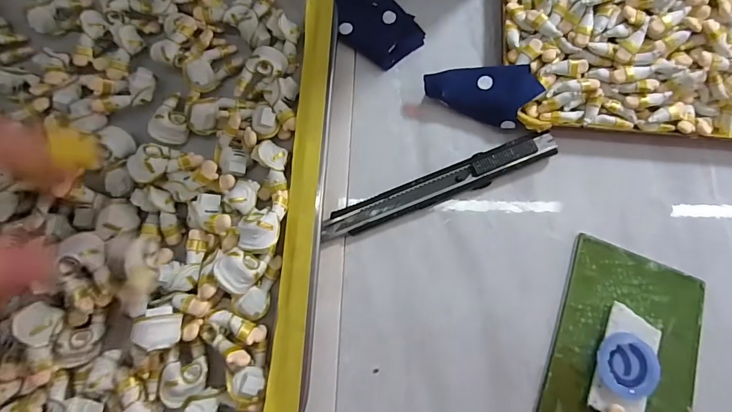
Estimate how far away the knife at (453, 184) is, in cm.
22.5
